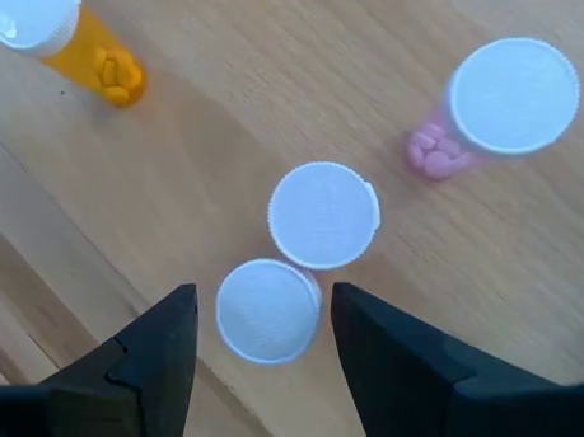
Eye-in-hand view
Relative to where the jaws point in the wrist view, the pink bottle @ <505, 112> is 4.8 cm up.
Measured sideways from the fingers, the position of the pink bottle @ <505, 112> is 5.0 cm to the right.
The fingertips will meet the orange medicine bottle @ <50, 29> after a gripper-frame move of 6.2 cm to the left, 6.8 cm up and 3.2 cm forward.
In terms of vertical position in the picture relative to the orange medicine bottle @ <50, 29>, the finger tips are further down.
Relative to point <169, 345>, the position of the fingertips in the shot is higher.
